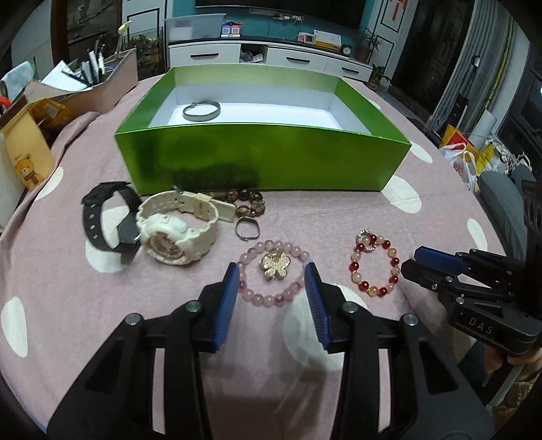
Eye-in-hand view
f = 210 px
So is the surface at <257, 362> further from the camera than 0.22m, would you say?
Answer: Nope.
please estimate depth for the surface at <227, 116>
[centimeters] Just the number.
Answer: 27.8
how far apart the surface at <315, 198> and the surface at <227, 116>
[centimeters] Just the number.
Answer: 18.2
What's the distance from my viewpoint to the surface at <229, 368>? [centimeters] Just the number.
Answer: 10.8
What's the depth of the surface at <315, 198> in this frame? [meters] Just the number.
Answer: 0.207
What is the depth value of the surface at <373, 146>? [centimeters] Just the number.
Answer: 16.9
